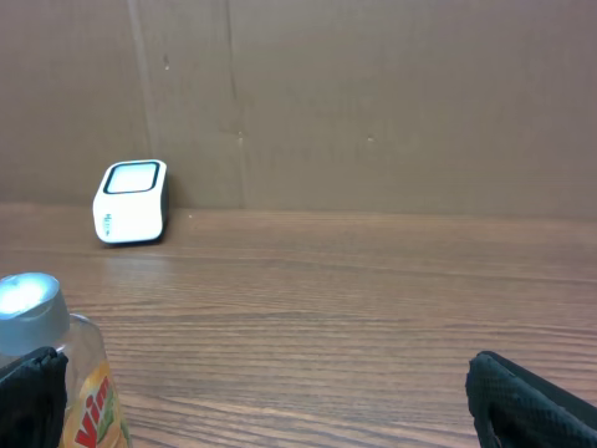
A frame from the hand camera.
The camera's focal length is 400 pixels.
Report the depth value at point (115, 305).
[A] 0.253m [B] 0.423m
B
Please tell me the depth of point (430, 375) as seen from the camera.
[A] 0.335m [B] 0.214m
A
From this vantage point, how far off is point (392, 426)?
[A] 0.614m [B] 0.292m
B
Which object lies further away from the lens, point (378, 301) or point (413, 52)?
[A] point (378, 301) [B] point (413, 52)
B
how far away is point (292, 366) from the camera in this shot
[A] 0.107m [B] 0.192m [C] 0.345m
C
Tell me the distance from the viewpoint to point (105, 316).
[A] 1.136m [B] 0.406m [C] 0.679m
B
